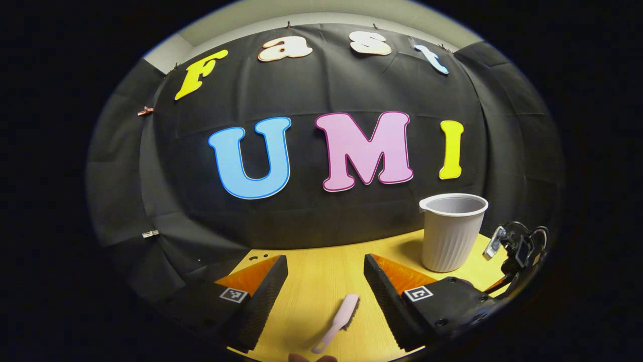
farther from viewpoint point (223, 238) vs the bin at (451, 234) = Point (223, 238).
depth reading for point (356, 215) = 58 cm.
line length the bin at (451, 234) to point (296, 96) = 67 cm.
3D distance between point (223, 238) and point (356, 215) = 58 cm.
foreground pick, point (300, 79) vs point (242, 241) = Point (300, 79).
farther from lens, point (357, 242) or point (329, 128) = Point (357, 242).
point (329, 128) to point (357, 242) straight line = 52 cm.
range to point (296, 96) = 46 cm.
